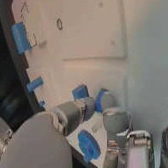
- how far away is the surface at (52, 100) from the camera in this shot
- 0.282 m
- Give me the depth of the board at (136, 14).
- 0.092 m
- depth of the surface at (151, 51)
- 0.092 m
